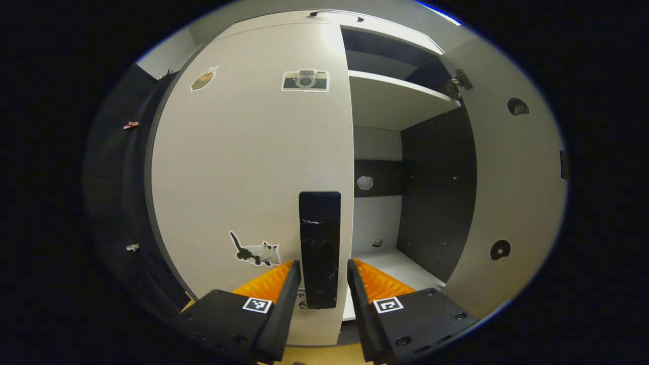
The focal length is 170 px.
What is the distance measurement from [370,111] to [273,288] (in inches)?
14.72

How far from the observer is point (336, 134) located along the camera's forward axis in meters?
0.145

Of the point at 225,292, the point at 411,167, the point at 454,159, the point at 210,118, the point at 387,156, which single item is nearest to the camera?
the point at 225,292

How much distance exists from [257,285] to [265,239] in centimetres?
6.3

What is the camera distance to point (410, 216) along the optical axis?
0.416 meters

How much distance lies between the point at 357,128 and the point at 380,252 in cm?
45.4

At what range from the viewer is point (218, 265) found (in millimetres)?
141

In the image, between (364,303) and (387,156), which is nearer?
(364,303)

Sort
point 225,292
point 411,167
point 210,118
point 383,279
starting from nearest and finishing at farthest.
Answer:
point 225,292, point 383,279, point 210,118, point 411,167

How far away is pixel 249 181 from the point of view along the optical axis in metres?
0.140

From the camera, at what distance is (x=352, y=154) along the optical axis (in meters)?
0.148

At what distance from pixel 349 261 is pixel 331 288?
34 millimetres

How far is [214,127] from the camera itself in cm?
13.3

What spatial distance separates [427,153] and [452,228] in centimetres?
20.9

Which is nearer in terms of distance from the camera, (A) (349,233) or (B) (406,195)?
(A) (349,233)

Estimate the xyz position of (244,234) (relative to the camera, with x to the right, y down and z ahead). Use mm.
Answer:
(-79, 57, 142)

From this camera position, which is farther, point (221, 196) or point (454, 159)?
point (454, 159)

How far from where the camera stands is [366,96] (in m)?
0.242

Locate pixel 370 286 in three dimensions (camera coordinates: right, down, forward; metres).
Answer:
(0.032, 0.078, 0.086)

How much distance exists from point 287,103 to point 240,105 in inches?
2.04

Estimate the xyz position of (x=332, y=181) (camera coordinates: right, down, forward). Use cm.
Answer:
(0.9, -0.3, 14.7)

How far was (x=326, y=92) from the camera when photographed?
0.143 meters

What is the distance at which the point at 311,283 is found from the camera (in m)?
0.117
